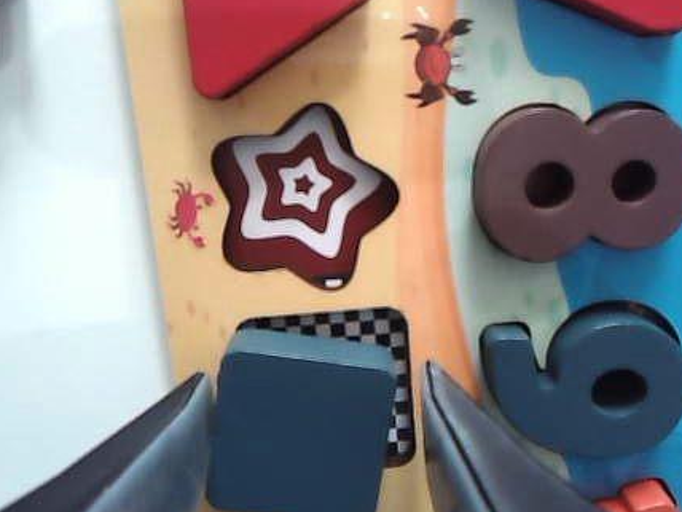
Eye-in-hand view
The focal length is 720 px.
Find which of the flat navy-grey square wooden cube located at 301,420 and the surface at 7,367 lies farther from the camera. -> the surface at 7,367
